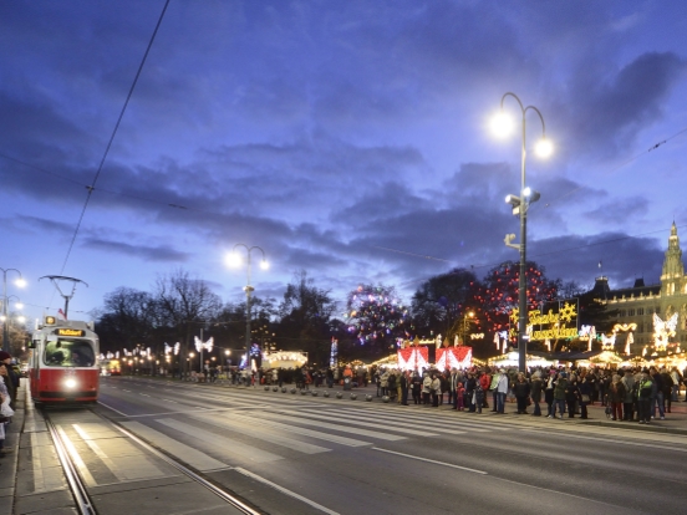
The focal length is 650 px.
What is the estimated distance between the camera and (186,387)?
4490 cm

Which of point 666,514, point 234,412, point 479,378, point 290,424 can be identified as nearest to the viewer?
point 666,514

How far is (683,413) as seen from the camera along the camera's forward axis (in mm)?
22472

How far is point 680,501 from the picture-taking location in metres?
7.74

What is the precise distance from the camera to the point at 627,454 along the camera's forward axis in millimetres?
11839

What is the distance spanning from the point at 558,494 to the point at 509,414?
15.4 meters

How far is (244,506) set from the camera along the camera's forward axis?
7.71 meters

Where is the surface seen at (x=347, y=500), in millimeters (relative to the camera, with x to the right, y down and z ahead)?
(62, 3021, 8078)

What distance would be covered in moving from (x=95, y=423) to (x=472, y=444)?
10.5m

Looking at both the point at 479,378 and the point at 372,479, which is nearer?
the point at 372,479

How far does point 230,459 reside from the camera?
37.1 feet

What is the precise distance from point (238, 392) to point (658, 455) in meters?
28.1

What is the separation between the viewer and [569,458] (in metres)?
11.3

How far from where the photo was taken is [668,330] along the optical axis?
68.7 metres

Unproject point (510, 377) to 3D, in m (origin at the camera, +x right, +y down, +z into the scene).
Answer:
(7.10, 5.08, 27.16)

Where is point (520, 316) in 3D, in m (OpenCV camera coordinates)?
(6.40, 2.13, 23.10)

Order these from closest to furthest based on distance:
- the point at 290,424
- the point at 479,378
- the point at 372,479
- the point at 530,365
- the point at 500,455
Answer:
the point at 372,479, the point at 500,455, the point at 290,424, the point at 479,378, the point at 530,365

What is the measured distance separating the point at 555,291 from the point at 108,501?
70.7m

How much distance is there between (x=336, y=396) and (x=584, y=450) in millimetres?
22000

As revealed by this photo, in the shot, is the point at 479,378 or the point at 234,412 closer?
the point at 234,412

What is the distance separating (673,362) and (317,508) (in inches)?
1219

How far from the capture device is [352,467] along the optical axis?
34.1ft

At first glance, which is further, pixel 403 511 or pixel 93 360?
pixel 93 360
